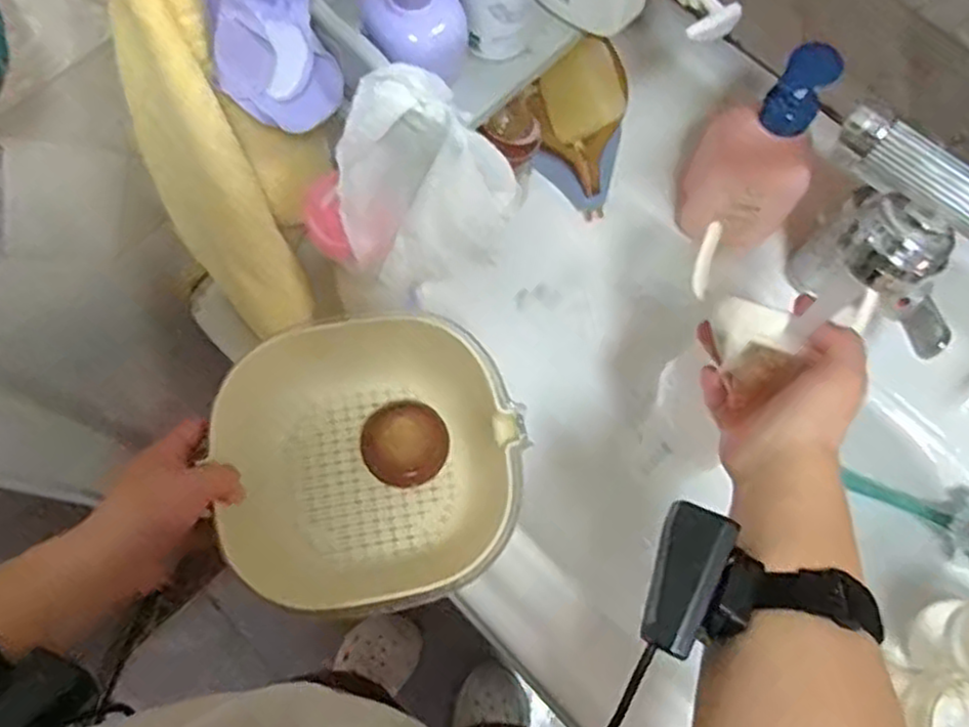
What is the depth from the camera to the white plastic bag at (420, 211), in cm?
44.3
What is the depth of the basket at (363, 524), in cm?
52.4
